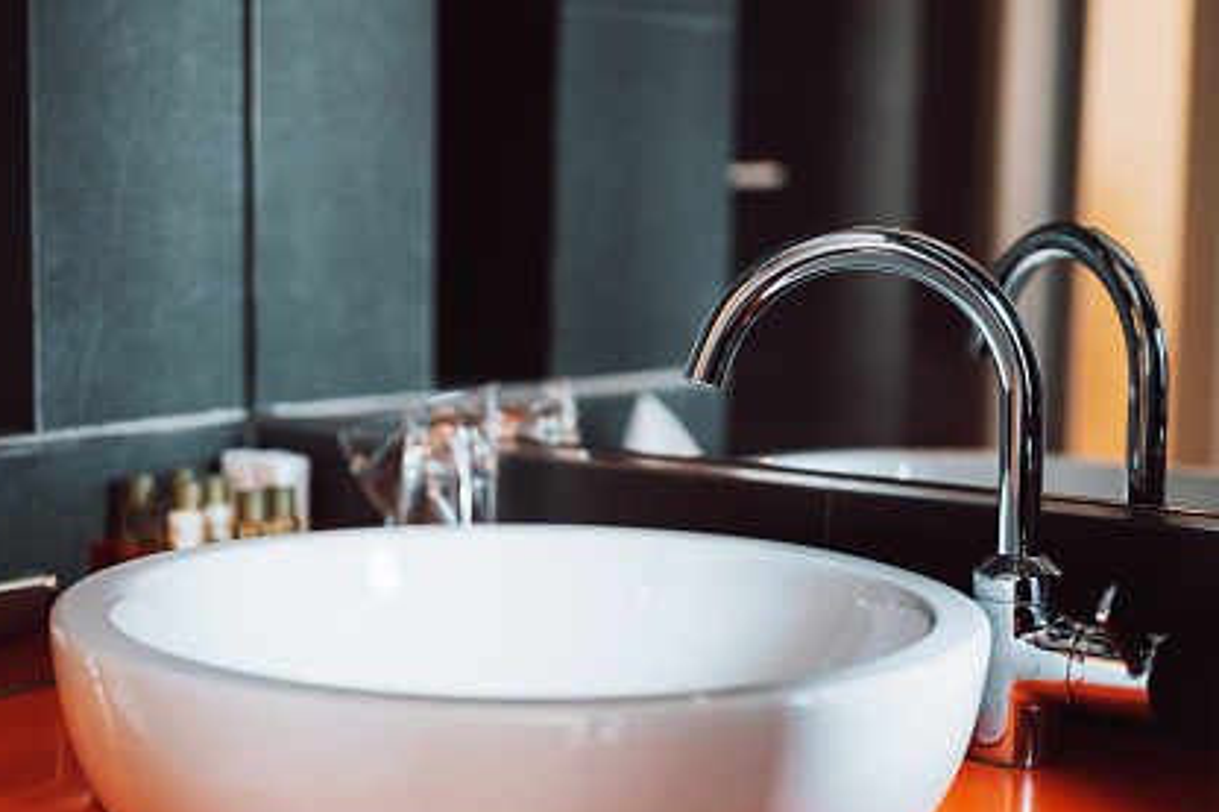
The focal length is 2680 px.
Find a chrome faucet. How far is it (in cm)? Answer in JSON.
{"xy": [1015, 564], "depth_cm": 133.3}
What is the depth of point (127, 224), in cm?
173.1
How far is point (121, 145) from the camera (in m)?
1.721
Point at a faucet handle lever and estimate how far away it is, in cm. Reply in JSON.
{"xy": [1126, 640], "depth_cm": 136.9}
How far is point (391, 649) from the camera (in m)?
1.441
